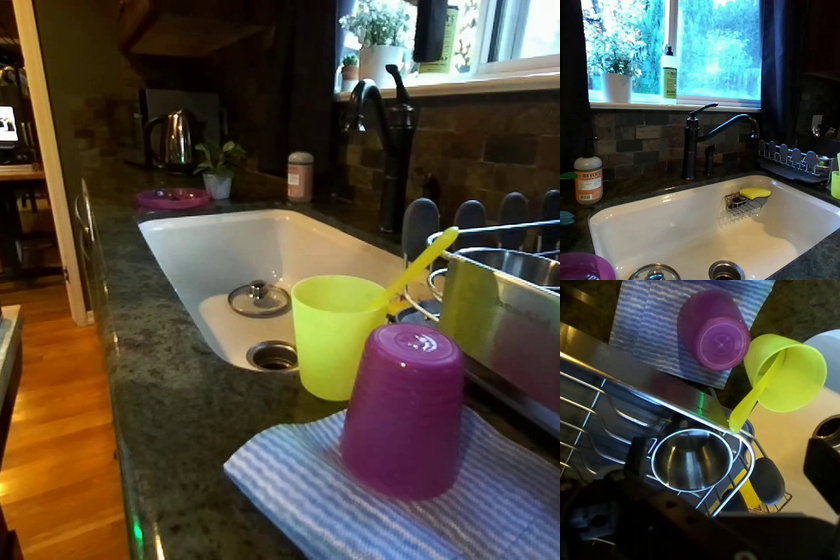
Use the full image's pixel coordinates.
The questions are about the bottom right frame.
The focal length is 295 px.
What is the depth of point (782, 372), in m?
0.36
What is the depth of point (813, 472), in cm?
15.1
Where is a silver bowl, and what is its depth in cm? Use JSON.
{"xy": [691, 463], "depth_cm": 35.3}
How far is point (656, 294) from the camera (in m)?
0.33
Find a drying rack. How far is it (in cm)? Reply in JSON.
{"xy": [578, 347], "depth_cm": 27.1}
